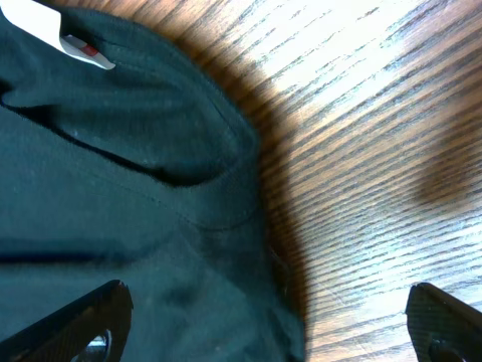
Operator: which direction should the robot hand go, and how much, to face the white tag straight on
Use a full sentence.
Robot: The gripper is lined up with the white tag once it moves 9.7cm to the left and 7.7cm up.
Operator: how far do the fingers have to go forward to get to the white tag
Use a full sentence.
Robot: For the fingertips to be even with the white tag, the arm must advance 7.5cm.
